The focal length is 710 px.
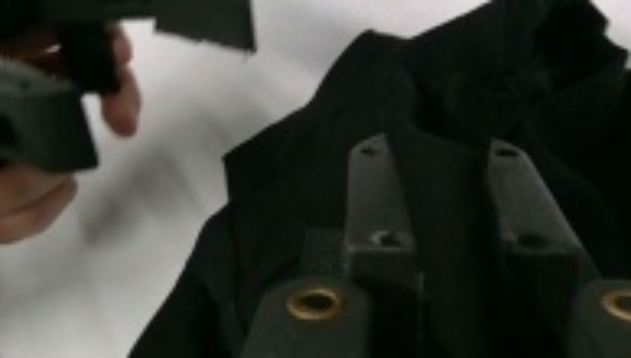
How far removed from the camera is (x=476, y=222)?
0.091 metres

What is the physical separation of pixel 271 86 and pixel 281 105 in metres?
0.016

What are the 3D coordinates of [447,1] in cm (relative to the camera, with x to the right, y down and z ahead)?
(5.0, -6.7, 26.0)

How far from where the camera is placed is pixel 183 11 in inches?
8.74

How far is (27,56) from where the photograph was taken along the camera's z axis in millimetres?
251

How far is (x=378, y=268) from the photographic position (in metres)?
0.077

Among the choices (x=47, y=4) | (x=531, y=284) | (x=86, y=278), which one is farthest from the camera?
(x=86, y=278)

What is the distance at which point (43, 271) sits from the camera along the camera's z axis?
32.6cm

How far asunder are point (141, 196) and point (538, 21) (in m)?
0.190

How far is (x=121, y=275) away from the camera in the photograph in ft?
0.944

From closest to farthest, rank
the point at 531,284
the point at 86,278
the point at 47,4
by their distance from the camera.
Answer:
the point at 531,284 < the point at 47,4 < the point at 86,278

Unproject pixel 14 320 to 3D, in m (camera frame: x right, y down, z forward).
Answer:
(-0.130, 0.061, 0.321)

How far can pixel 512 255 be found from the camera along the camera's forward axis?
7.6 cm

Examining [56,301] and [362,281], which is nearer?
[362,281]

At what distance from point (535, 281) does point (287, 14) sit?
0.865ft

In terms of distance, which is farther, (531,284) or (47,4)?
(47,4)

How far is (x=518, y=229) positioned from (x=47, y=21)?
0.202 meters

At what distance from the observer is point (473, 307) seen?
0.082 meters

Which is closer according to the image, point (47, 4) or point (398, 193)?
point (398, 193)

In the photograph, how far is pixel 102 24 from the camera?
236mm

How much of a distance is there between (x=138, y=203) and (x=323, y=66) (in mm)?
99

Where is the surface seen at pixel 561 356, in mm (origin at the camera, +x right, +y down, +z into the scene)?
(25, 18, 71)

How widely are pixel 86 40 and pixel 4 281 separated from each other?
0.154m
